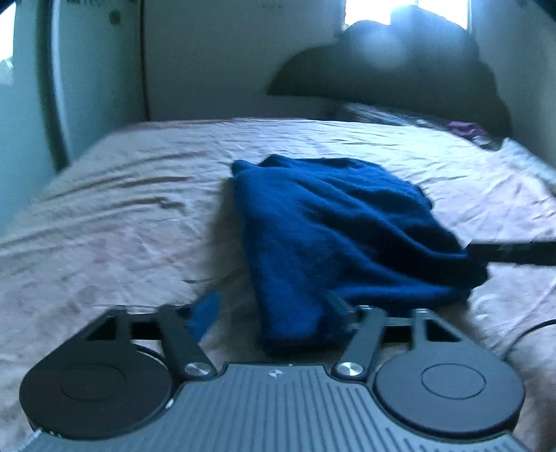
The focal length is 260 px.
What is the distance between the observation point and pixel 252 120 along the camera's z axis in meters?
0.63

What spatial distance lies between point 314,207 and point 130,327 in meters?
0.17

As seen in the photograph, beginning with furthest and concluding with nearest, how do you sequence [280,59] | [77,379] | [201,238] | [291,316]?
1. [280,59]
2. [201,238]
3. [291,316]
4. [77,379]

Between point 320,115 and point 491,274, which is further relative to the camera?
point 320,115

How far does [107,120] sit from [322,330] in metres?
1.21

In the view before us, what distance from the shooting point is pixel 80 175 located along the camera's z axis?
35.2cm

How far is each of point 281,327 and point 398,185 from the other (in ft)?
0.66

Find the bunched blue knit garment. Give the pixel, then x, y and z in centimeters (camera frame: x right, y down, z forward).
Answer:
[333, 222], at (4.7, -0.8, 20.5)

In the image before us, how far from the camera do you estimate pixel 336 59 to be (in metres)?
1.19

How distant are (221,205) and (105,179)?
0.21 metres

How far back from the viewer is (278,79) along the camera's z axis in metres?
1.26

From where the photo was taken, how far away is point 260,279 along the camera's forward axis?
15.5 centimetres

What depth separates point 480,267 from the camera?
161 mm

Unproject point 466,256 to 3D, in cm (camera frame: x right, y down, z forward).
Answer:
(15.7, 1.9, 16.8)

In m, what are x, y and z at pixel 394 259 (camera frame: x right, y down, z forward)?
(0.094, 0.021, 0.188)

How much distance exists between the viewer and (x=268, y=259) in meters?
0.16

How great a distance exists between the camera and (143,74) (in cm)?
114.3
